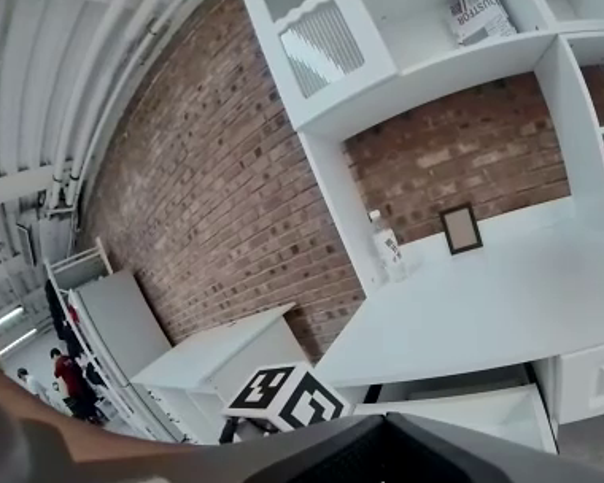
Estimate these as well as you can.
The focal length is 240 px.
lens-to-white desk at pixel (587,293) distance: 0.185 m
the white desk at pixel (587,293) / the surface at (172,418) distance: 2.043 m
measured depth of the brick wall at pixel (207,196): 1.369 m
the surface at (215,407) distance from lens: 0.822 m
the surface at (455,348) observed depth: 0.260 m
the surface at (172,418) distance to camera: 1.321 m
